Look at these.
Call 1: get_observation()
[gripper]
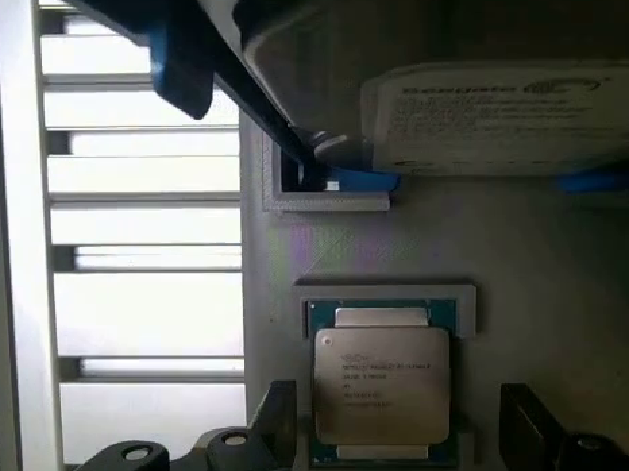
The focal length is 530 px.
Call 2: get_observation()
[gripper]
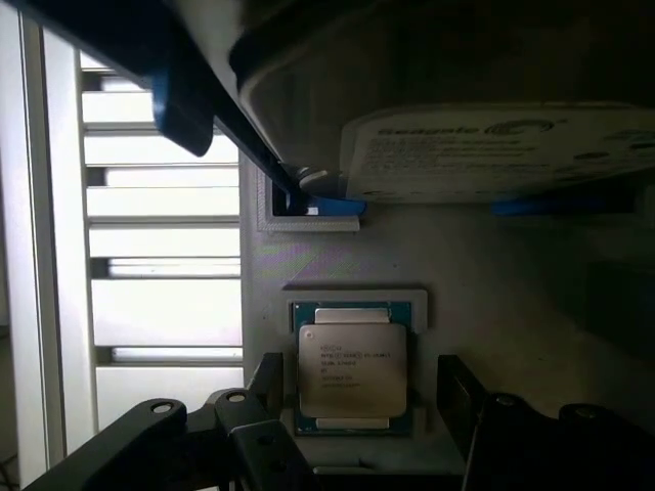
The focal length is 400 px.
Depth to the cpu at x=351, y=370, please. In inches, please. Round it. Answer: Roughly 6 inches.
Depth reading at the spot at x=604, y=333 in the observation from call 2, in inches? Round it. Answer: Roughly 6 inches.
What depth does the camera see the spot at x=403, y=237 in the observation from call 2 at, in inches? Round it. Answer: Roughly 7 inches.
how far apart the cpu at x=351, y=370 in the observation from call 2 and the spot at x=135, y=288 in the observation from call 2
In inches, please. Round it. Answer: Roughly 4 inches.
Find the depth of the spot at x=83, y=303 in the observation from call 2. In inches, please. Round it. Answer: Roughly 7 inches.
